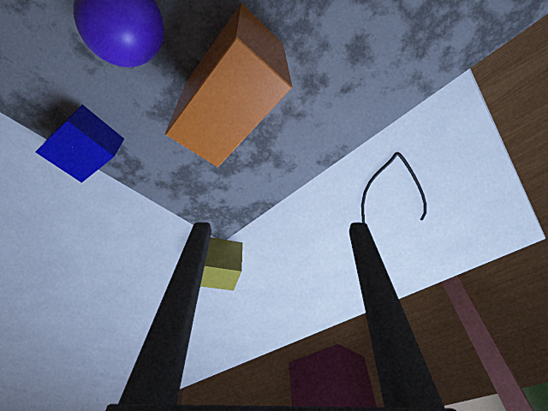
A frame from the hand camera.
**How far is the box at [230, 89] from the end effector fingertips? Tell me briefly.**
10.4 centimetres in a straight line.

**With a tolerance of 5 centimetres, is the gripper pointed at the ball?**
no

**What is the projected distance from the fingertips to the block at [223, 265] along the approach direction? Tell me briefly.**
14.5 centimetres more.

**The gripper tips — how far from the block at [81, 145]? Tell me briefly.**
The gap is 23.7 centimetres.

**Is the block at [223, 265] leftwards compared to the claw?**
yes

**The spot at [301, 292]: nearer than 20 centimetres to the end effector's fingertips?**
no

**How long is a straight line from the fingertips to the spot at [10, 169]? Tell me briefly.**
The fingertips are 35.1 centimetres from the spot at [10, 169].

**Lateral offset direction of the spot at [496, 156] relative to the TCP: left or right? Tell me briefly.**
The spot at [496, 156]? right.

